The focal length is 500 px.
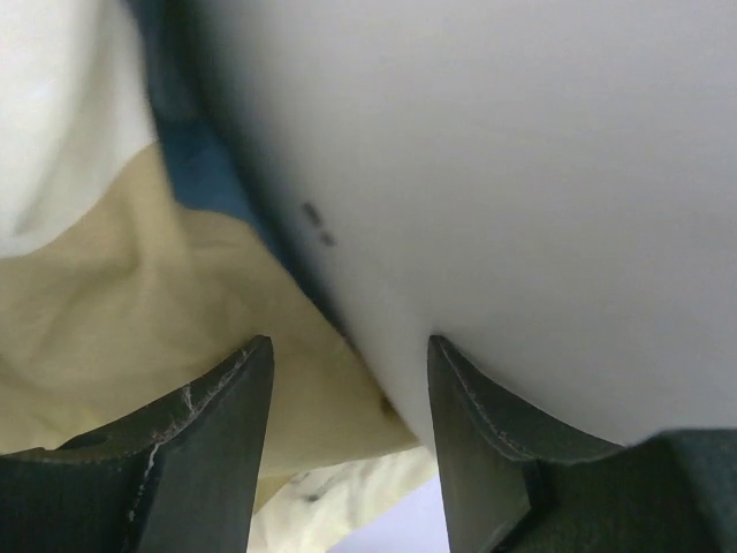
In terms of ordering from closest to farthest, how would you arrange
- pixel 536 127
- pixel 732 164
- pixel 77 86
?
pixel 732 164 → pixel 536 127 → pixel 77 86

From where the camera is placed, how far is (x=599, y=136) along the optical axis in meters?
0.081

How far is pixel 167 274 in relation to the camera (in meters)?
0.144

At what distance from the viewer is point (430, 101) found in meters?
0.104

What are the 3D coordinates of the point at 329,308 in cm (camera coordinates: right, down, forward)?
(-1.4, 1.1, 17.7)

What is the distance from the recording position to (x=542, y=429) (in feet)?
0.256

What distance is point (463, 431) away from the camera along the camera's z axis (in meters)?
0.091

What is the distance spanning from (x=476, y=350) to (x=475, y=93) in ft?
0.219

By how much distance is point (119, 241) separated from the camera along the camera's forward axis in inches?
5.60

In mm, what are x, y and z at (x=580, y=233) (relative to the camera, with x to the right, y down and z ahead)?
(39, -8, 92)

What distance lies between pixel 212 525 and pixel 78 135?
10.2 centimetres

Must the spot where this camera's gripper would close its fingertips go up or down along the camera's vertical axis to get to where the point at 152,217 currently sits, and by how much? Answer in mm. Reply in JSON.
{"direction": "up", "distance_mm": 37}

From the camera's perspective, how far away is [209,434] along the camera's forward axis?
87 mm

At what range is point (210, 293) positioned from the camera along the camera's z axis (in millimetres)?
150

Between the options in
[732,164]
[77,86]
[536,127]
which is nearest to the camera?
[732,164]

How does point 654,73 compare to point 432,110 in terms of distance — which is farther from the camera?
point 432,110

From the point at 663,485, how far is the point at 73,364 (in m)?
0.152

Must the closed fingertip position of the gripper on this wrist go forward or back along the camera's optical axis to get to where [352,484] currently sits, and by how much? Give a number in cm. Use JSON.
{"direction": "forward", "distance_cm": 9.7}

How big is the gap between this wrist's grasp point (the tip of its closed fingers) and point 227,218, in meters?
0.054

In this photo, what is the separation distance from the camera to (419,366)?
0.156 metres

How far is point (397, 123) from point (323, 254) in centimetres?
6.2

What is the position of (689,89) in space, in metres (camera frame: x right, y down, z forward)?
(0.045, -0.026, 0.068)

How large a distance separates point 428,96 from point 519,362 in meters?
0.066

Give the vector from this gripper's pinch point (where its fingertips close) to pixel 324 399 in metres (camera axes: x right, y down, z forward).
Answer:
(-0.010, 0.022, 0.022)

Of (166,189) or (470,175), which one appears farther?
(166,189)

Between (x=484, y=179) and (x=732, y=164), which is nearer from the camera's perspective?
(x=732, y=164)

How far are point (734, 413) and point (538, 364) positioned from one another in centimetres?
4.0
